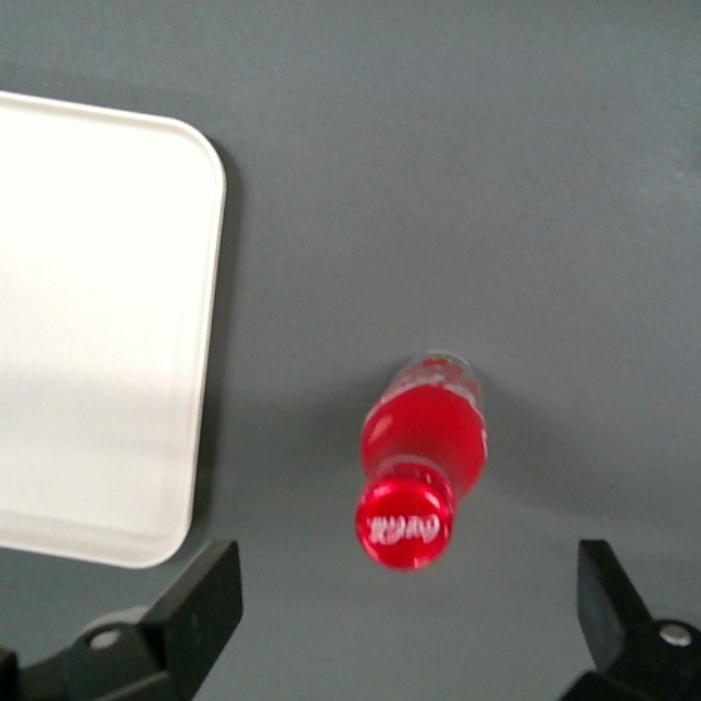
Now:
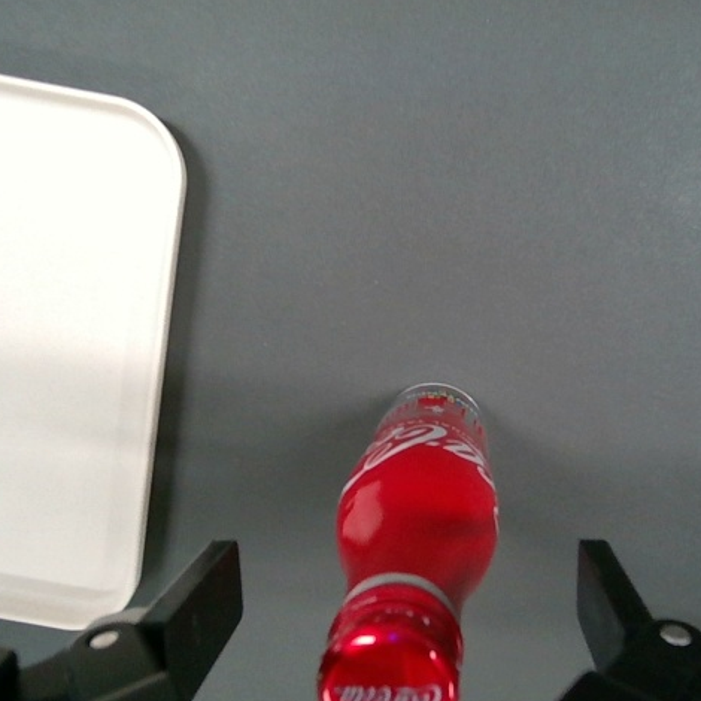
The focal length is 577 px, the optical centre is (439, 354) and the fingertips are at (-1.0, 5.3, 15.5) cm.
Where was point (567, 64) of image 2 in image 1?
[541, 80]
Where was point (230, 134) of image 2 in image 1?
[261, 146]
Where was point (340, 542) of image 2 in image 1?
[362, 453]
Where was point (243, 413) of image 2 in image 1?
[275, 382]
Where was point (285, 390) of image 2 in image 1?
[310, 360]
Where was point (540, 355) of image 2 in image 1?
[526, 326]
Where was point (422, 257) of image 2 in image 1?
[424, 244]
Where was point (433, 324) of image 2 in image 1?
[434, 301]
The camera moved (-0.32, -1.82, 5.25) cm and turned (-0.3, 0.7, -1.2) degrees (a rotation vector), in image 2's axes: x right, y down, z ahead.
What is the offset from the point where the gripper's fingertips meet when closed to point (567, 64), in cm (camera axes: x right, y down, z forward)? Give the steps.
In image 1: (541, 80)
Lens distortion: small
Corrected for the turn = (541, 80) rotated by (0.3, -0.7, 1.2) degrees = (540, 79)
Shift in x = 540 − 567 = -27 px
Pixels from centre = 540 − 439 = 101 px
Depth = (focal length × move right − pixels from centre × move ahead) / shift = (577 × (-0.32) − 101 × 5.25) / (-27) = (-184.64 − 530.25) / (-27) = -714.89 / (-27) = 26.5 cm
Right of the camera = (x − centre x) × depth / focal length = (567 − 439) × 26.5 / 577 = 5.9 cm
Down from the camera = (y − centre y) × depth / focal length = (64 − 354) × 26.5 / 577 = -13.3 cm
From the fingertips = (right, down, depth) − fingertips = (5.9, -13.3, 26.5) − (-1.0, 5.3, 15.5) = (6.9, -18.6, 11.0) cm
Between the fingers? no
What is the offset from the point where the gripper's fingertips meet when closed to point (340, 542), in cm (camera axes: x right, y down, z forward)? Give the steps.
In image 1: (362, 453)
Lens distortion: small
Corrected for the turn = (362, 453) rotated by (0.3, -0.7, 1.2) degrees = (353, 448)
Shift in y = 448 − 542 = -94 px
Pixels from centre = 448 − 354 = 94 px
Depth = (focal length × move down − pixels from centre × move ahead) / shift = (577 × (-1.82) − 94 × 5.25) / (-94) = (-1050.14 − 493.5) / (-94) = -1543.64 / (-94) = 16.4 cm
Right of the camera = (x − centre x) × depth / focal length = (340 − 439) × 16.4 / 577 = -2.8 cm
Down from the camera = (y − centre y) × depth / focal length = (542 − 354) × 16.4 / 577 = 5.3 cm
From the fingertips = (right, down, depth) − fingertips = (-2.8, 5.3, 16.4) − (-1.0, 5.3, 15.5) = (-1.8, 0.0, 0.9) cm
Between the fingers? maybe
